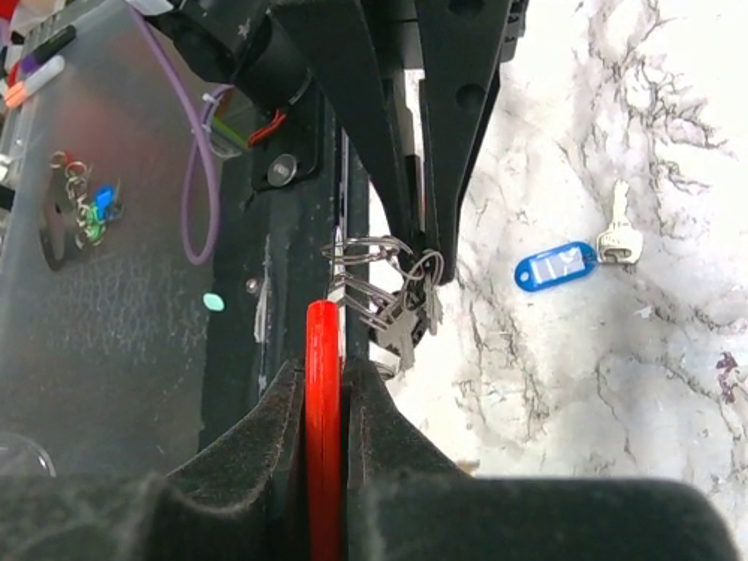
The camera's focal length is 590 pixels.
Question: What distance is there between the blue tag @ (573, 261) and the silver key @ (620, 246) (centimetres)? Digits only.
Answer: 2.6

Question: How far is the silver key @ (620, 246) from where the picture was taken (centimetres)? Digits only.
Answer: 33.3

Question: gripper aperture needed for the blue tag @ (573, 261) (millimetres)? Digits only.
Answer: 22

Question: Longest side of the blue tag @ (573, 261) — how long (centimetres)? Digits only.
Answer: 4.9

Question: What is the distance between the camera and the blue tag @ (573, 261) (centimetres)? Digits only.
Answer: 34.4

